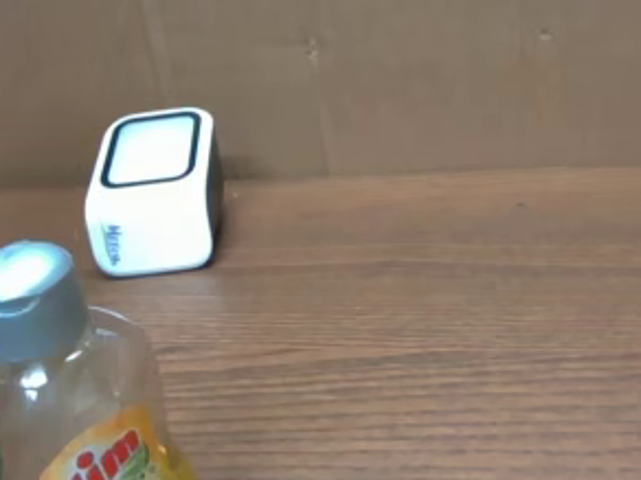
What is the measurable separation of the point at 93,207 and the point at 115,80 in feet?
0.610

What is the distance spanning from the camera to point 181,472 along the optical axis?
26.8cm

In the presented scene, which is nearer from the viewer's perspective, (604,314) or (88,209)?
(604,314)

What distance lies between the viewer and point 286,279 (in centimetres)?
50.2

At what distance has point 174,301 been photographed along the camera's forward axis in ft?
1.641

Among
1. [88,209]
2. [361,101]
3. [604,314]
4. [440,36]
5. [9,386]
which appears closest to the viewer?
[9,386]

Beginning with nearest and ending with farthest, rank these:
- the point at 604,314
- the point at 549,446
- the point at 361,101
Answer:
1. the point at 549,446
2. the point at 604,314
3. the point at 361,101

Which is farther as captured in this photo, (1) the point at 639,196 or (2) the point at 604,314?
(1) the point at 639,196

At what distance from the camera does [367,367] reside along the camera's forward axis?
16.01 inches

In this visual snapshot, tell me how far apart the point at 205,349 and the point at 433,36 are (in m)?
0.311

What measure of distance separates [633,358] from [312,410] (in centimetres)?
17.4

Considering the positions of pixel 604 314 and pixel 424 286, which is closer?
pixel 604 314

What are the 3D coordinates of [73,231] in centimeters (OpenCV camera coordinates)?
(-21.3, -0.8, 62.5)

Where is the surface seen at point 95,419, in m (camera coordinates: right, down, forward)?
(-0.069, 0.056, 0.226)

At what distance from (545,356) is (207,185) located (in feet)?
0.880

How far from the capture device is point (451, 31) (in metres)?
0.565

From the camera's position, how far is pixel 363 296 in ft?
1.547

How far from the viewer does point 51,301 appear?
0.216 metres

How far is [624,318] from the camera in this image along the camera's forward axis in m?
0.410

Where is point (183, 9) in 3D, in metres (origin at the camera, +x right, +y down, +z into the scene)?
(-0.118, -0.199, 0.610)

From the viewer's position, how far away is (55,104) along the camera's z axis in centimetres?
68.6

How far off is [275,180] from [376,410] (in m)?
0.328

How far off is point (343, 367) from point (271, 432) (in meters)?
0.060
